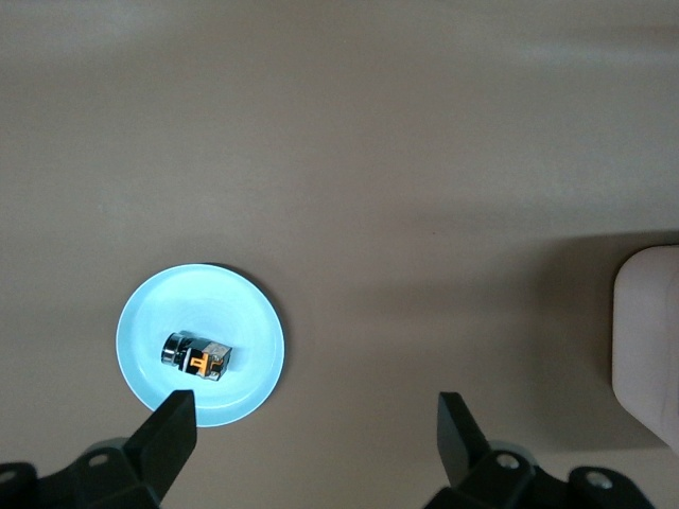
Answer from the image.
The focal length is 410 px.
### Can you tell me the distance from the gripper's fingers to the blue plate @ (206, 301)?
About 323mm.

